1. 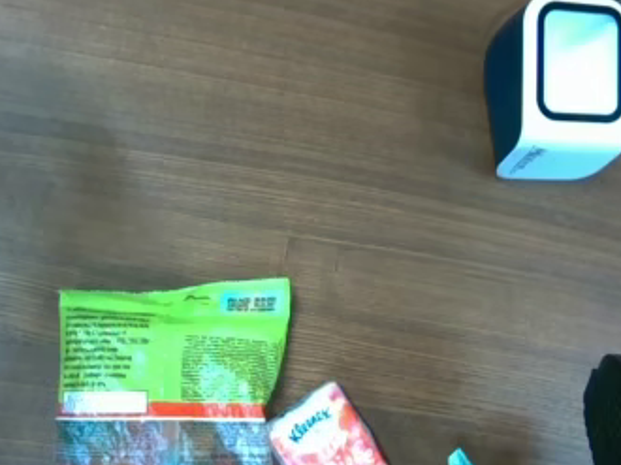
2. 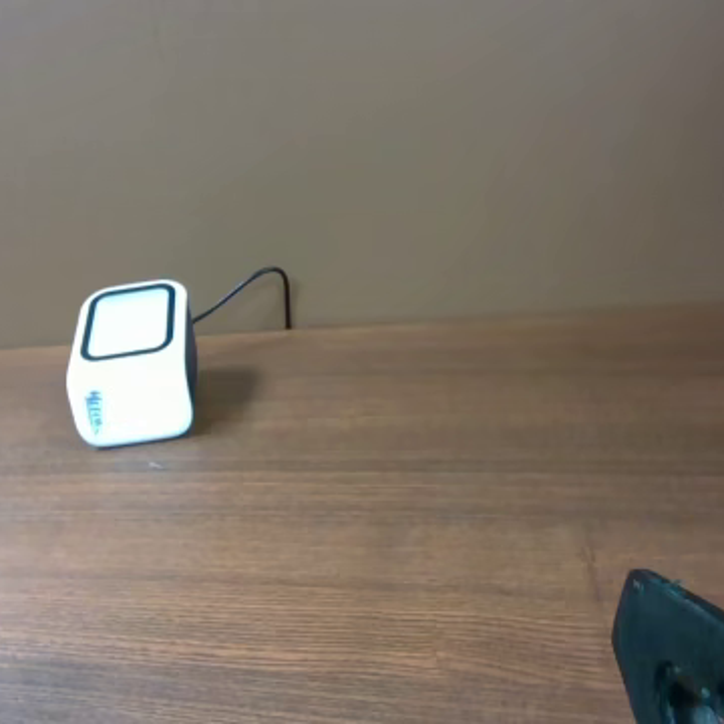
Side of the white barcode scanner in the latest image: left.
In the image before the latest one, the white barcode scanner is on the right.
